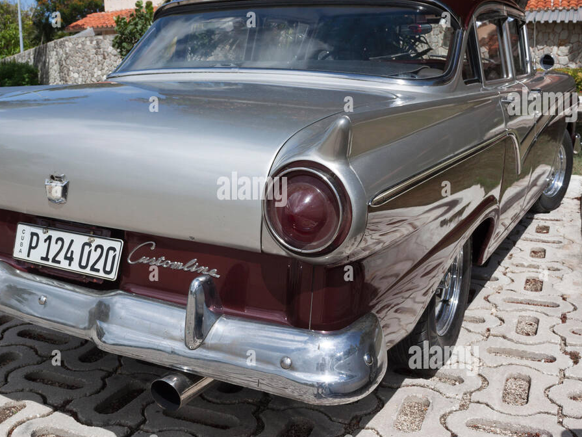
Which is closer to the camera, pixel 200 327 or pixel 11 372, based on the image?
pixel 200 327

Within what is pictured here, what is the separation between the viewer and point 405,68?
274cm

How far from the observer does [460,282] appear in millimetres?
3195

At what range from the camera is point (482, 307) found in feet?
12.7

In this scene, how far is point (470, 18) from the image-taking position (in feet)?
10.1

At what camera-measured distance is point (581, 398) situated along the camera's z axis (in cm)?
287

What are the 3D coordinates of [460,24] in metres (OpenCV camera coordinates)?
(0.77, -0.88, 2.97)

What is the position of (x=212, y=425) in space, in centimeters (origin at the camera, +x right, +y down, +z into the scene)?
(-32, 84, 259)

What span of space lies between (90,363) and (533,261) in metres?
3.20

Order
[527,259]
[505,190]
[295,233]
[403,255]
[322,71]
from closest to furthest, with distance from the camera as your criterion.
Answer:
[295,233]
[403,255]
[322,71]
[505,190]
[527,259]

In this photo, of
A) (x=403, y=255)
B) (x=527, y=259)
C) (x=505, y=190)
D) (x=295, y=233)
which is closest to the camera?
(x=295, y=233)

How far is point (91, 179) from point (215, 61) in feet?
3.96

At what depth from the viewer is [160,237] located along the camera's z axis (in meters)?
2.04

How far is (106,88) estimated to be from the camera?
2.75 m

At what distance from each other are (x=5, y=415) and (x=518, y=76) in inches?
135

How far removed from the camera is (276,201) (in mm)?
1757

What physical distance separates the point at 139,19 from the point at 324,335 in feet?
53.3

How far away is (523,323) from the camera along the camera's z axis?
3.66 metres

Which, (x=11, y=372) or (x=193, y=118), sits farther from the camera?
(x=11, y=372)

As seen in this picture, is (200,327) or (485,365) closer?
(200,327)

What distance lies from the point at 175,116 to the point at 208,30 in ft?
4.18

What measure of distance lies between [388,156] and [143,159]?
2.43 feet

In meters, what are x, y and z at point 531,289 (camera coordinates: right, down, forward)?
(1.53, 0.45, 4.17)
